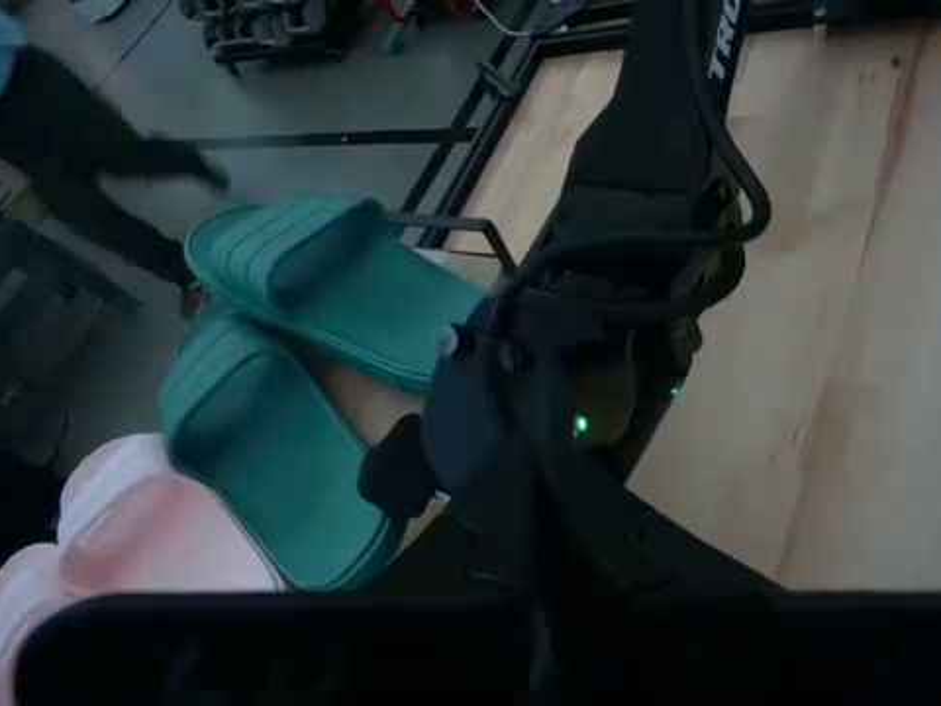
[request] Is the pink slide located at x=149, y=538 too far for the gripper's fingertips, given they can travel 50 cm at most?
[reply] no
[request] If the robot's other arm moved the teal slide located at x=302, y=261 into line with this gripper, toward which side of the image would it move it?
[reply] right
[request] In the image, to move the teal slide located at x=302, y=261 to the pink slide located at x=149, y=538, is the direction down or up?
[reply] down
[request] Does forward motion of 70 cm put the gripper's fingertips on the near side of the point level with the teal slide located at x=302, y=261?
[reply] no
